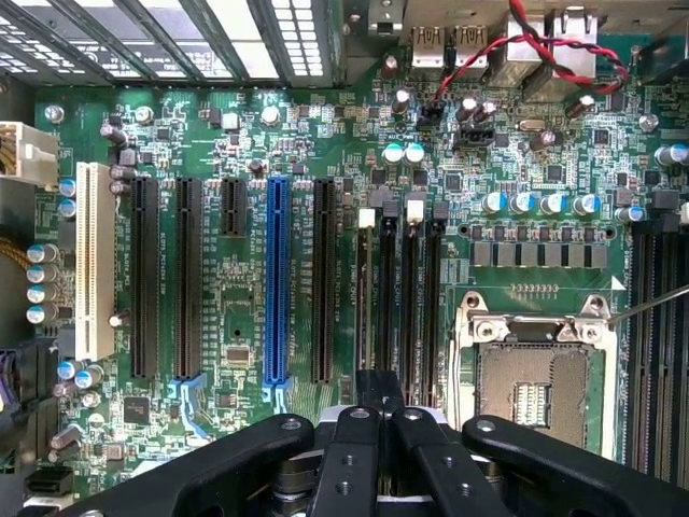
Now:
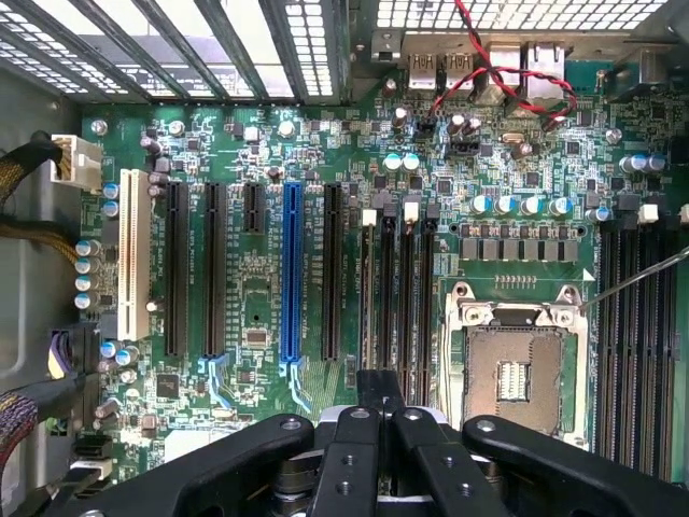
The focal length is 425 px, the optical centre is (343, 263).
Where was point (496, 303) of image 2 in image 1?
[513, 316]
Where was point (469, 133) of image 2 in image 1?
[482, 119]
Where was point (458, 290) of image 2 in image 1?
[468, 301]
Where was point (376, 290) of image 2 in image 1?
[374, 301]
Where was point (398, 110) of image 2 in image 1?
[400, 93]
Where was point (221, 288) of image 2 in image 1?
[196, 299]
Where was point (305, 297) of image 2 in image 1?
[292, 309]
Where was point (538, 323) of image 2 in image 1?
[560, 339]
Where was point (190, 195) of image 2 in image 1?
[160, 192]
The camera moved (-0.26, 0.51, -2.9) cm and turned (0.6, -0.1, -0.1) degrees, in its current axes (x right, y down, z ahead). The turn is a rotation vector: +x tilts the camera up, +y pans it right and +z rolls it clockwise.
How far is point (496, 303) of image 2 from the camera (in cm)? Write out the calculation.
Match in image 1: (513, 316)
Lens distortion: small
Without the rotation = (513, 316) rotated by (-0.6, 0.1, 0.1) degrees = (514, 321)
Parallax in x = 514 − 496 = 18 px
Pixels from centre = 514 − 343 = 171 px
Depth = (focal length × move right − pixels from centre × move ahead) / parallax = (425 × (-0.26) − 171 × (-2.9)) / 18 = (-110.5 − (-495.9)) / 18 = 385.4 / 18 = 21.4 cm
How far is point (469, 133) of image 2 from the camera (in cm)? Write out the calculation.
Match in image 1: (482, 119)
Lens distortion: small
Without the rotation = (482, 119) rotated by (-0.6, 0.1, 0.1) degrees = (483, 124)
Parallax in x = 483 − 469 = 14 px
Pixels from centre = 483 − 343 = 140 px
Depth = (focal length × move right − pixels from centre × move ahead) / parallax = (425 × (-0.26) − 140 × (-2.9)) / 14 = (-110.5 − (-406)) / 14 = 295.5 / 14 = 21.1 cm
